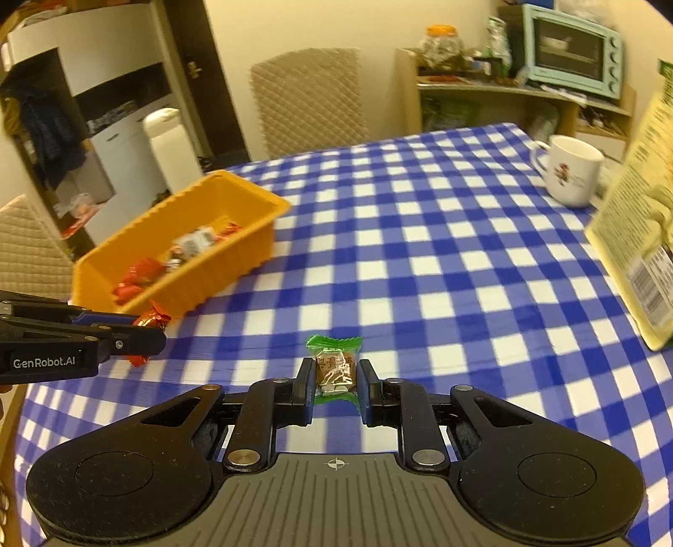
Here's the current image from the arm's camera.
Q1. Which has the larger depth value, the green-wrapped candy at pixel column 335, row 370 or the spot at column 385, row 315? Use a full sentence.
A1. Between the green-wrapped candy at pixel column 335, row 370 and the spot at column 385, row 315, the one lying at greater depth is the spot at column 385, row 315.

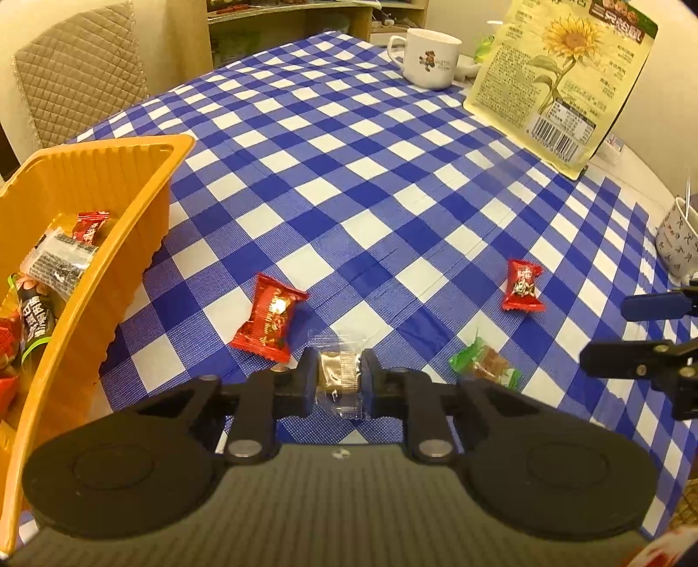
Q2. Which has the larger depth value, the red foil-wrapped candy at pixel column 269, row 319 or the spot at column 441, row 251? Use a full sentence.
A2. Between the red foil-wrapped candy at pixel column 269, row 319 and the spot at column 441, row 251, the one lying at greater depth is the spot at column 441, row 251.

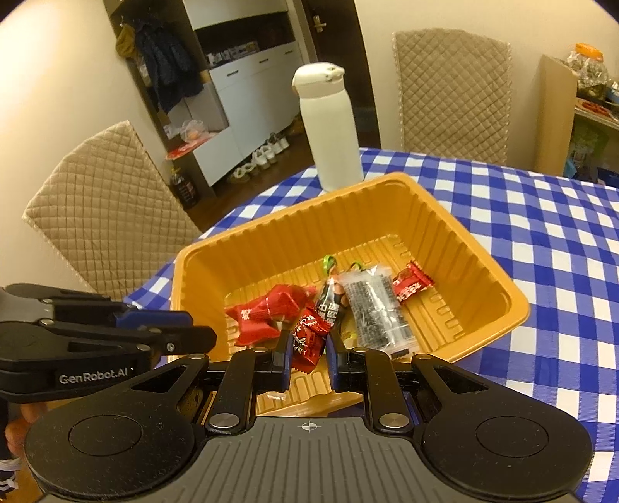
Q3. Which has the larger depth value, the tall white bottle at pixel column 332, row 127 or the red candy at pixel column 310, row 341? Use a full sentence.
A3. Between the tall white bottle at pixel column 332, row 127 and the red candy at pixel column 310, row 341, the one lying at greater depth is the tall white bottle.

